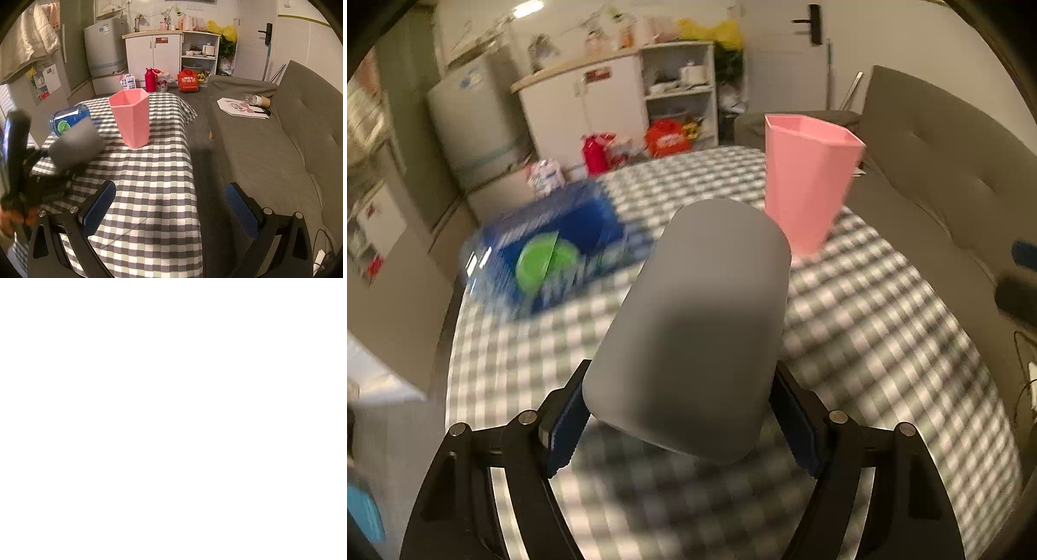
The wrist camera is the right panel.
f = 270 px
camera range to the pink hexagonal cup at <807, 180>: 132 mm
required jaw opening for the grey cup at <697, 318>: 59 mm
estimated depth of the grey cup at <697, 318>: 84 mm
